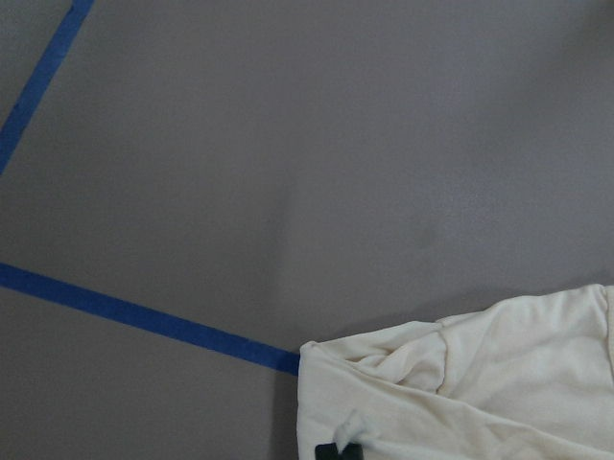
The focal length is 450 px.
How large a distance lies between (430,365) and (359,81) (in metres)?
0.168

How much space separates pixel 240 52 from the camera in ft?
0.845

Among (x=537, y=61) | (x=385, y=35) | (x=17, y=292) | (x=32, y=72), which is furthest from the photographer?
(x=537, y=61)

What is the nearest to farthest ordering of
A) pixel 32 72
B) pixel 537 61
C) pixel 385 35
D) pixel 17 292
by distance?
pixel 17 292 → pixel 32 72 → pixel 385 35 → pixel 537 61

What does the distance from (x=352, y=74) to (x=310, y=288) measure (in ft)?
0.438

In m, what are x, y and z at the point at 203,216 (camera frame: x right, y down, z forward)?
(-0.053, -0.009, 0.230)

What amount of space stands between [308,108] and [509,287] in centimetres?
15.5

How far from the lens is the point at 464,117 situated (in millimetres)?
279

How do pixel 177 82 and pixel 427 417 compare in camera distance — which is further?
pixel 177 82

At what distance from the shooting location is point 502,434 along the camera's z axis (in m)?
0.225

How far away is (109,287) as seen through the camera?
212 millimetres

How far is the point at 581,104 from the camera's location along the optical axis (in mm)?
303

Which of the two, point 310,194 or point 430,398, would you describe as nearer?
point 430,398

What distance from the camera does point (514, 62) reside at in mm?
299

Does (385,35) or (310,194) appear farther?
(385,35)

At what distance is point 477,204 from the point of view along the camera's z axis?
0.265 meters

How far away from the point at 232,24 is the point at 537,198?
212mm

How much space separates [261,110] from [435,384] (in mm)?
174

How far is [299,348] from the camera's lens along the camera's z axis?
223 millimetres

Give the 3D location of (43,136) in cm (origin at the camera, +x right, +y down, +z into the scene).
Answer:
(-13.2, -4.8, 22.3)

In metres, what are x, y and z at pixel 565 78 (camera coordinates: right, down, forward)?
(0.177, -0.106, 0.306)

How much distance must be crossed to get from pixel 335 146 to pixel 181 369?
144 millimetres

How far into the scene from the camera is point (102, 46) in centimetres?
24.1
